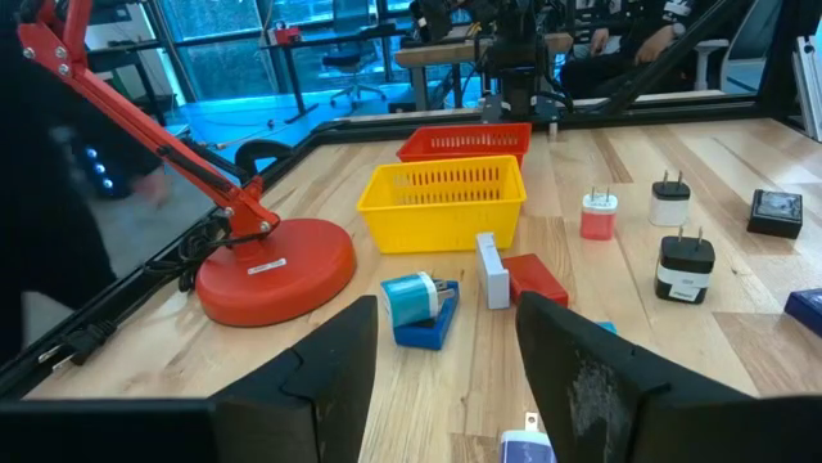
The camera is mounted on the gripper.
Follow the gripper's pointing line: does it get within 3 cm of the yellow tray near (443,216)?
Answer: no
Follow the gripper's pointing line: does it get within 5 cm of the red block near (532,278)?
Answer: no
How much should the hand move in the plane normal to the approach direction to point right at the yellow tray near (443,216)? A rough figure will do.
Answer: right: 2 cm; down: 6 cm
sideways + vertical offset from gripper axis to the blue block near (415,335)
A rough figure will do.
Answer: left: 1 cm; down: 11 cm
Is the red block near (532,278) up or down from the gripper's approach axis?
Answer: down
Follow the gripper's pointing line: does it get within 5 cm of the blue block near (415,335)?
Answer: no
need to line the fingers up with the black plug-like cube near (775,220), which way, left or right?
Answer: right
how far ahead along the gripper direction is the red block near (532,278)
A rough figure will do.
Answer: 20 cm
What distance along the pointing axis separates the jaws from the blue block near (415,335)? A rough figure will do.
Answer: 16 cm
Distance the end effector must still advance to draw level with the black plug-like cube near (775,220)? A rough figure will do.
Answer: 24 cm
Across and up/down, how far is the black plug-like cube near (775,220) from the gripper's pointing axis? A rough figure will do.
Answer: right: 30 cm; down: 5 cm
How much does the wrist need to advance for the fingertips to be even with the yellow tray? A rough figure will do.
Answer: 26 cm
